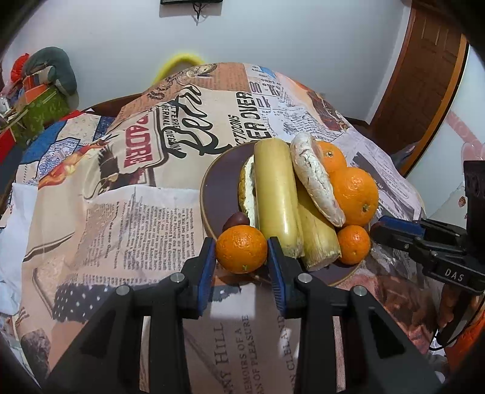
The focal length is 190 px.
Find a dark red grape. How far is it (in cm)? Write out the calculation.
Position in the image: (237, 219)
Edge pixels: (224, 223), (247, 217)
Apparent size = √((247 − 224)² + (223 − 217)²) = 24 px
True size ≈ 2.0 cm
Depth = focal length × true size / apparent size = 190 × 2.0 / 24 = 15.8 cm
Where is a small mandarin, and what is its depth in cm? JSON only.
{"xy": [241, 251], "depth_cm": 10.4}
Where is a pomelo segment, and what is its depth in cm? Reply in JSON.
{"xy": [315, 181], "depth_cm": 13.7}
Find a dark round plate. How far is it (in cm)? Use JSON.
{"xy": [217, 181], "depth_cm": 18.7}
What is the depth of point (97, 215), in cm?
15.3
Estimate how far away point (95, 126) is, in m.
0.554
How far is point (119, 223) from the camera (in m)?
0.144
